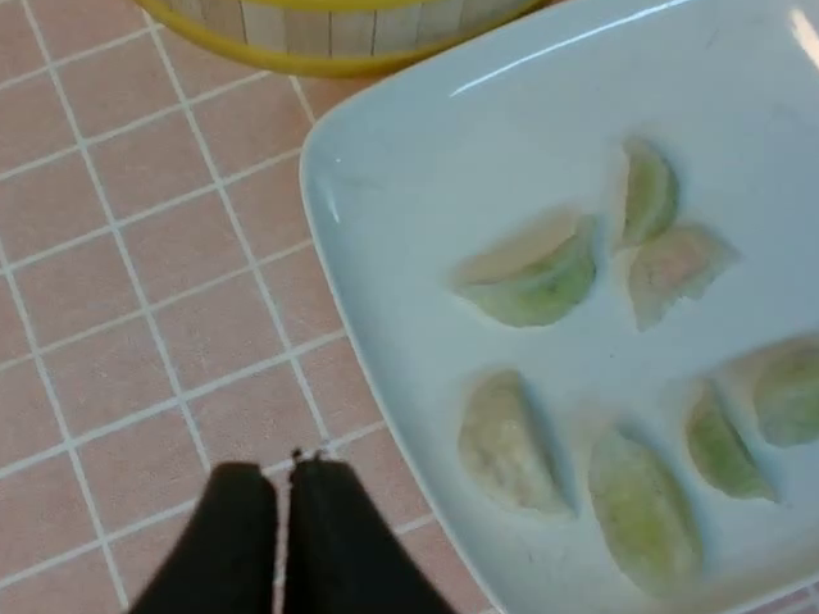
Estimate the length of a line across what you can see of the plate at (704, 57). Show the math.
Real size ≈ 24.0 cm
Edges: (536, 14), (818, 578)
Size in the image = sqrt((818 - 536)^2 + (578 - 14)^2) = 631 px
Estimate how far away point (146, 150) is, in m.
0.492
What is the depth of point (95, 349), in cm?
46.9
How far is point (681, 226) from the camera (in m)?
0.467
